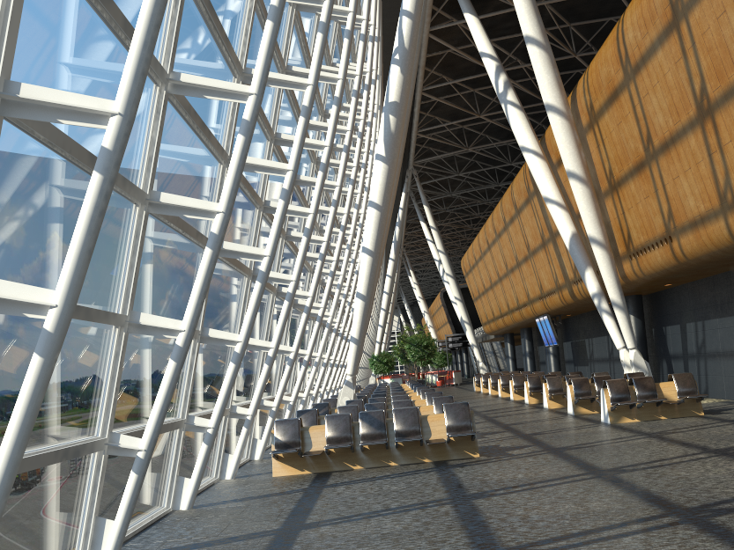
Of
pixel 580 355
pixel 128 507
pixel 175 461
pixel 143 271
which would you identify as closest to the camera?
pixel 128 507

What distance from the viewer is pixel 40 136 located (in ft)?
17.2

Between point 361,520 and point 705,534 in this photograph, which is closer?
point 705,534

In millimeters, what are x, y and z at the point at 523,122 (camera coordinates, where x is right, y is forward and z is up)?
(4549, 22813, 4386)

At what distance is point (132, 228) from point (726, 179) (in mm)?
10262

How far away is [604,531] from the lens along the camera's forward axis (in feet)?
20.1

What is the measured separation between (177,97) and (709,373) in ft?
52.5

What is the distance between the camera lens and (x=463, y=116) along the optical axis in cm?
5088

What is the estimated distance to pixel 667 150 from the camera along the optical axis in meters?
15.1

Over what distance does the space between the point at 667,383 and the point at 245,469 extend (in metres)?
8.54

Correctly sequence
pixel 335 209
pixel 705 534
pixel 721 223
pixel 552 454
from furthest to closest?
pixel 335 209 → pixel 721 223 → pixel 552 454 → pixel 705 534

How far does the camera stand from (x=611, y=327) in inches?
820

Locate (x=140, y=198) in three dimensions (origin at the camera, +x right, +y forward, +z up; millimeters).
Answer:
(-1994, 7048, 666)

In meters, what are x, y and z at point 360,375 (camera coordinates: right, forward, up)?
(-0.46, 57.88, -7.54)

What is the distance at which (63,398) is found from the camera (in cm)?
611

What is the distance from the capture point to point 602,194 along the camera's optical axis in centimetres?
1948

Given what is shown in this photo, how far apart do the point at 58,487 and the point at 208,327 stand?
440cm

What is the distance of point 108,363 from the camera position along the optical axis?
701 cm

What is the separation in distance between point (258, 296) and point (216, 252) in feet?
8.82

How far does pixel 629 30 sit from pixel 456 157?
45.7 meters

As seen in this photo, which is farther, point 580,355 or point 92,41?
point 580,355

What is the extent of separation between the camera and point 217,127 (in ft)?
31.5

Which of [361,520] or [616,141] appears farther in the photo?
[616,141]
